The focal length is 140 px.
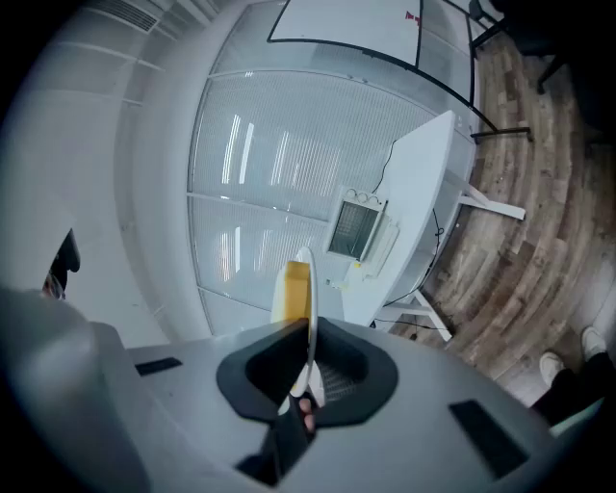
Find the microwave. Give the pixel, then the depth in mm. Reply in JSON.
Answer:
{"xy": [356, 226], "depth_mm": 1012}

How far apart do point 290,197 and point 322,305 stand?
1026 millimetres

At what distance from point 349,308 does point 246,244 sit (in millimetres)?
952

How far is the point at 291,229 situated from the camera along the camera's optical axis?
1.108m

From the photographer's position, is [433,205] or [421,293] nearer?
[433,205]

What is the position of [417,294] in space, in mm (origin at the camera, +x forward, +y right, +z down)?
(1106, 972, 446)

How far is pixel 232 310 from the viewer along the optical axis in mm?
1518

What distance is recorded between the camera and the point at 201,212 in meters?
1.121

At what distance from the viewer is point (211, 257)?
4.187 ft

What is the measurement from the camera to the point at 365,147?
0.833 m

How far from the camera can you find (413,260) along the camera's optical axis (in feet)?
3.521

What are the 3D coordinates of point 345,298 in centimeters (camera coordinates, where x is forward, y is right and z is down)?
(105.7, 26.8, 40.5)

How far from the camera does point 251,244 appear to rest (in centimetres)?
118.2

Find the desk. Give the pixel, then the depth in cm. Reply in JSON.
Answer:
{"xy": [419, 184], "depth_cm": 45.5}

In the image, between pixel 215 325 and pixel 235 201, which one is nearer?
pixel 235 201

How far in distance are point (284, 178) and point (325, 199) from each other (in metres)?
0.332

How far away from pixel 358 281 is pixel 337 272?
346 millimetres

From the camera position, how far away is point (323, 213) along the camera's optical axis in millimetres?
1040

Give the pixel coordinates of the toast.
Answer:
[290,289]

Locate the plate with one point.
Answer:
(314, 300)

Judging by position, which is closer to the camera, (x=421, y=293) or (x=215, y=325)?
(x=421, y=293)
